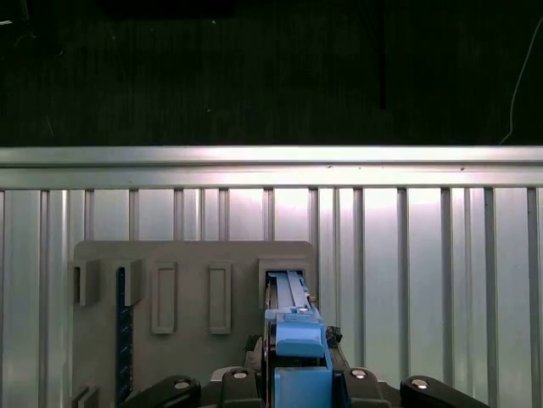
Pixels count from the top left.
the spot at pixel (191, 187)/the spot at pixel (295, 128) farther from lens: The spot at pixel (295, 128)
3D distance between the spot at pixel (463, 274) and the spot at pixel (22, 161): 40.3 cm
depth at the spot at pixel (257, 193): 29.6 cm
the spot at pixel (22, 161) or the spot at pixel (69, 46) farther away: The spot at pixel (69, 46)
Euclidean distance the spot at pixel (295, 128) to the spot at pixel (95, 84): 66.0 cm
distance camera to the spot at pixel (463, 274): 29.9 cm
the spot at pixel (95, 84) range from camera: 107.1 cm
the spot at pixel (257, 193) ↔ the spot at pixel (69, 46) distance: 112.6 cm
